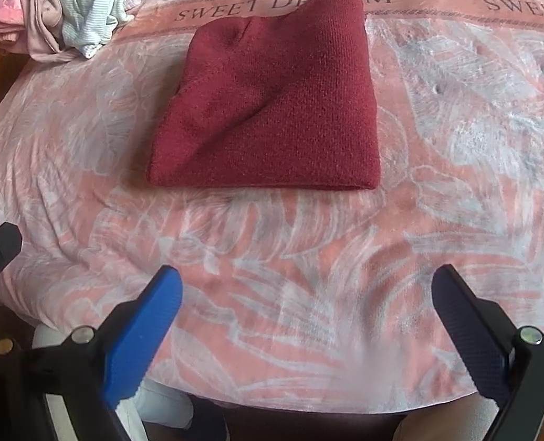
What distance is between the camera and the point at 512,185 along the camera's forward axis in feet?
0.819

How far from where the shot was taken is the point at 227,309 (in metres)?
0.283

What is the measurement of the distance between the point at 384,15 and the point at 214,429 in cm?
82.0

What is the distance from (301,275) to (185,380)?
0.152 meters

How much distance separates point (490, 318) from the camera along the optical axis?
0.074 metres

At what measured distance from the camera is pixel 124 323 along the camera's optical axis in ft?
0.269

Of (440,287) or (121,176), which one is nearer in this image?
(440,287)

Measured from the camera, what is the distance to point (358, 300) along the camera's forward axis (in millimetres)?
252

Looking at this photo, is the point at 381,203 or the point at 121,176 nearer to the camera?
the point at 381,203

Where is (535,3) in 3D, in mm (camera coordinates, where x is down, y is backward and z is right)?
(-375, -325, 461)

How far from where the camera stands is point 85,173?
1.365 feet

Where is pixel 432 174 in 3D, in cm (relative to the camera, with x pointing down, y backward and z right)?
(-4.1, -27.4, 15.0)

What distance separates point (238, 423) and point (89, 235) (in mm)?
524

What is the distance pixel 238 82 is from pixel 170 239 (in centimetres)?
18.3

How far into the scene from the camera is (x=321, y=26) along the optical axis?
0.309 meters

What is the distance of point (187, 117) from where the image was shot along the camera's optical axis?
304mm

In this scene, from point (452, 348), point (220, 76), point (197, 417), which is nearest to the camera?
point (452, 348)

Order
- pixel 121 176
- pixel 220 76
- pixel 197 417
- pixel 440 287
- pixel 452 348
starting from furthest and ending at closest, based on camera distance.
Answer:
pixel 197 417 → pixel 121 176 → pixel 220 76 → pixel 452 348 → pixel 440 287

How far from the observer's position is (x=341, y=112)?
271 millimetres

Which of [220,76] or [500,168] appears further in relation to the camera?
[220,76]

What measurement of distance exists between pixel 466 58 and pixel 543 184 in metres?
0.192

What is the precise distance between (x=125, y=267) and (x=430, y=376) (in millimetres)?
316

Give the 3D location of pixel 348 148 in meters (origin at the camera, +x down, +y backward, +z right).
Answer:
(-0.062, -0.269, 0.066)
